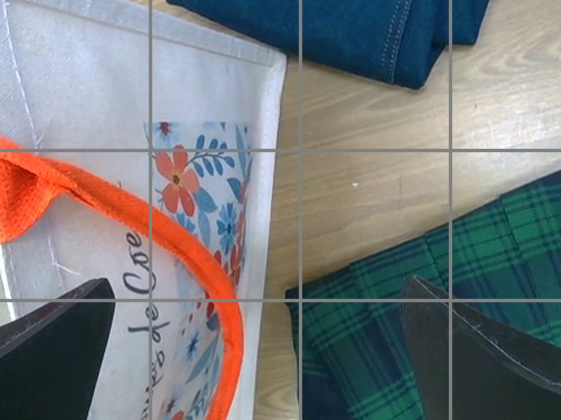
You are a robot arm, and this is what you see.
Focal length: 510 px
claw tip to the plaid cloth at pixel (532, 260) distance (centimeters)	24.4
